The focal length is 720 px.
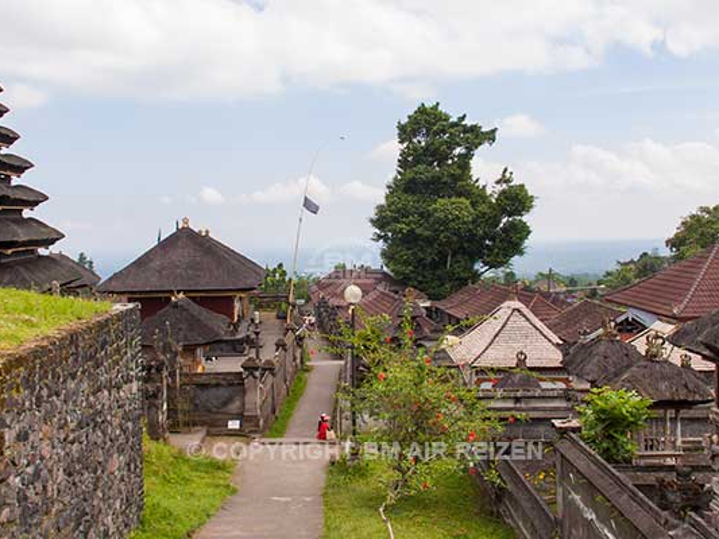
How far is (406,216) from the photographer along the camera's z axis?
40.6 meters

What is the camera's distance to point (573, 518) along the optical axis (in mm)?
7831

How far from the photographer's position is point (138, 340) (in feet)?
31.1

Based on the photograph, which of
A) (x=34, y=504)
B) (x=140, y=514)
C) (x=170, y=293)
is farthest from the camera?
(x=170, y=293)

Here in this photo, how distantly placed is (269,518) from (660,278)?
1822 cm

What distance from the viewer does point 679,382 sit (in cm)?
1006

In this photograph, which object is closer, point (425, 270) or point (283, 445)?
point (283, 445)

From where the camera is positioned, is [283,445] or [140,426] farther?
[283,445]

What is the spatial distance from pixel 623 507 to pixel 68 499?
4.98 m

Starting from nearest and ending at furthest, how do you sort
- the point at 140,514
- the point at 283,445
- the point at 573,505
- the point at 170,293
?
the point at 573,505, the point at 140,514, the point at 283,445, the point at 170,293

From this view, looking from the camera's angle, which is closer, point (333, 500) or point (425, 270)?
point (333, 500)

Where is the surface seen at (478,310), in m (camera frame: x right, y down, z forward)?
(4.76, 1.65, 28.94)

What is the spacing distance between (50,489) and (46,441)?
43 centimetres

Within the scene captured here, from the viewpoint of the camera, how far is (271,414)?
1737 centimetres

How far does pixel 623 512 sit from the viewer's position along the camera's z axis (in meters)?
6.25

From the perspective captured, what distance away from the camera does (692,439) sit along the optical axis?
10941 millimetres

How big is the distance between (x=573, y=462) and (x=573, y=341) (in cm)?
1639

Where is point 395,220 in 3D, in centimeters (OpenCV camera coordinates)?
(207, -280, 4091)

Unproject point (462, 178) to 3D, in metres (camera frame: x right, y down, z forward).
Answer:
(5.87, -5.22, 41.35)

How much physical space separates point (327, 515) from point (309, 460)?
339cm

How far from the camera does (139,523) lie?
30.0ft

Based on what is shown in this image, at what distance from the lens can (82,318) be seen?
7575 mm

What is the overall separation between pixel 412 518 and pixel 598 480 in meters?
3.94
